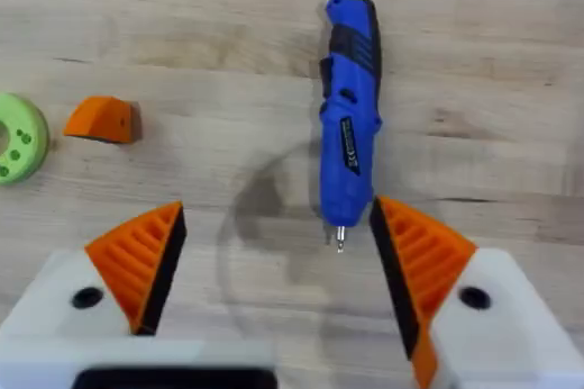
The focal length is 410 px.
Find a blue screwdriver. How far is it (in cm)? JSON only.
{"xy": [346, 116], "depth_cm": 35.5}
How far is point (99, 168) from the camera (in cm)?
41.0
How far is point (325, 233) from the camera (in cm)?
40.1
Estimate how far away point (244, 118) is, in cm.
40.1
